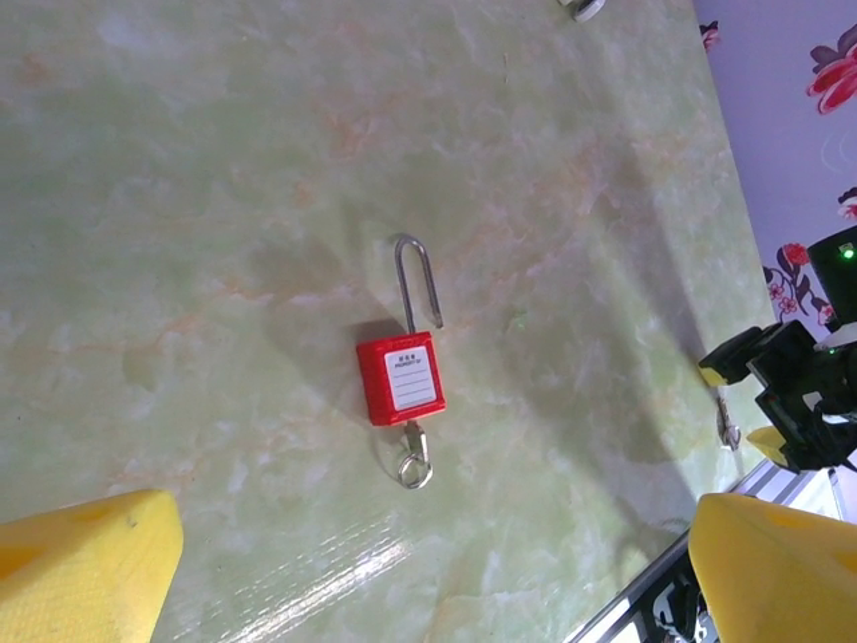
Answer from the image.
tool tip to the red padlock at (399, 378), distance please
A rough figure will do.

18 cm

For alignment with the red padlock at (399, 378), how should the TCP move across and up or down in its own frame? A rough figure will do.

left: 2 cm and down: 9 cm

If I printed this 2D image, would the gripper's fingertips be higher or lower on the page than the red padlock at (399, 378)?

lower

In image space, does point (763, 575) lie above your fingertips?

no

